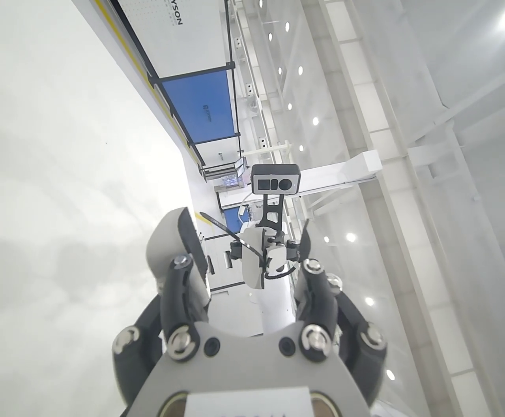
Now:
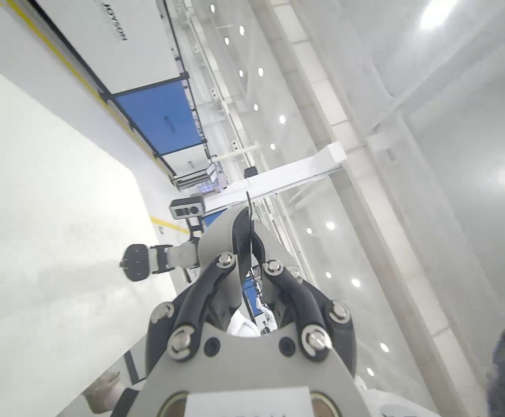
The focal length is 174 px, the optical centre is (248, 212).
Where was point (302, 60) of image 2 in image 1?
[348, 61]
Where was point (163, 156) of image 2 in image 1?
[196, 145]
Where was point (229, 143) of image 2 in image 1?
[257, 140]
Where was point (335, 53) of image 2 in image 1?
[386, 56]
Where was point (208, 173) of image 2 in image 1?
[236, 167]
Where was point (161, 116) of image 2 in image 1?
[200, 105]
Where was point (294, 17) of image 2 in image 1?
[345, 16]
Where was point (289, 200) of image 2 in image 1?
[310, 204]
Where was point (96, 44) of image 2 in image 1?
[153, 26]
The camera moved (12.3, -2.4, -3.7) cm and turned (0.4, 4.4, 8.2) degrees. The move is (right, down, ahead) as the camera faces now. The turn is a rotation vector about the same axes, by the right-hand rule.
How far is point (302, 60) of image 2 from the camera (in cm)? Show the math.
In image 1: (348, 61)
Lens distortion: small
Without the rotation = (348, 61) rotated by (-0.4, -4.4, -8.2) degrees = (309, 57)
Disparity in x = 309 - 302 = 7 px, too small to triangulate
Depth ≈ 326.7 cm
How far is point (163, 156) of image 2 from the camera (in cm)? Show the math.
In image 1: (196, 145)
Lens distortion: small
Without the rotation = (196, 145) rotated by (-0.4, -4.4, -8.2) degrees = (172, 154)
Disparity in x = 172 - 163 = 9 px, too small to triangulate
Depth ≈ 265.0 cm
